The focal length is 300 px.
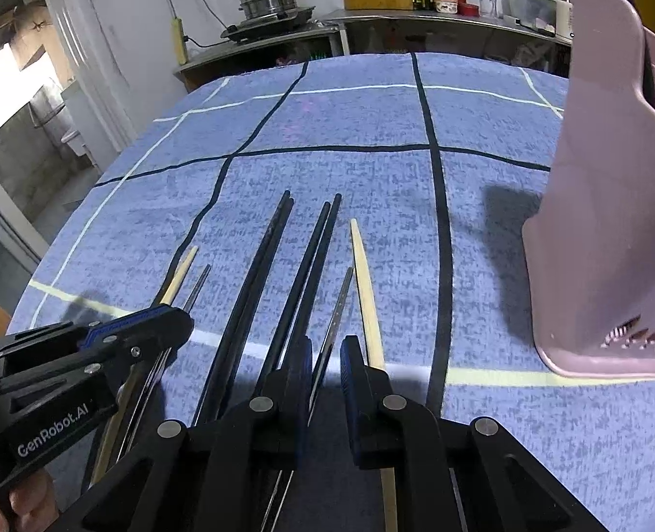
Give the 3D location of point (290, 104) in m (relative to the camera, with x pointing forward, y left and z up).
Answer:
(0.304, 0.041, 0.185)

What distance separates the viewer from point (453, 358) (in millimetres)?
114

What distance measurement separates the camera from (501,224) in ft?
0.494

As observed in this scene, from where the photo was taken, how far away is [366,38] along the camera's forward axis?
1043 mm

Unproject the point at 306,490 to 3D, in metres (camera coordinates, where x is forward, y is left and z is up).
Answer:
(0.092, 0.008, -0.087)

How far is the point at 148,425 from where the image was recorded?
0.116 m

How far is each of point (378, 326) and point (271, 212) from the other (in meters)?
0.105

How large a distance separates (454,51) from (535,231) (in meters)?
1.417

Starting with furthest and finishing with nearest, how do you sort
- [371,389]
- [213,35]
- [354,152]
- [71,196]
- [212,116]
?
[71,196] → [213,35] → [212,116] → [354,152] → [371,389]

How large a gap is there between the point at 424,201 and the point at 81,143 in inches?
101.13

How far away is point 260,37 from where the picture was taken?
2.992 ft

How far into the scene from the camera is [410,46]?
3.509 ft

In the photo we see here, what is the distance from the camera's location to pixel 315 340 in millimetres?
132

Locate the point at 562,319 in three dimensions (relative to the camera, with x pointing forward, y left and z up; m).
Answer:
(0.094, -0.098, -0.021)

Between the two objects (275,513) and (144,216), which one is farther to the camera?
(144,216)

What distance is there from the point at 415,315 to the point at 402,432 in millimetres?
71

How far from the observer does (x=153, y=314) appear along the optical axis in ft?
0.430

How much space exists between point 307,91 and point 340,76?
0.191 feet

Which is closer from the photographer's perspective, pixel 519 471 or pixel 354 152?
pixel 519 471

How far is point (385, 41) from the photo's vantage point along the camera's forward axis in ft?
3.510

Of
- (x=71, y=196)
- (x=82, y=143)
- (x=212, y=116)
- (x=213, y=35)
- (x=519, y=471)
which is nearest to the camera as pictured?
(x=519, y=471)

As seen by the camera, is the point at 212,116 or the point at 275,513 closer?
the point at 275,513

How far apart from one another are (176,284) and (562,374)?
8.45 inches
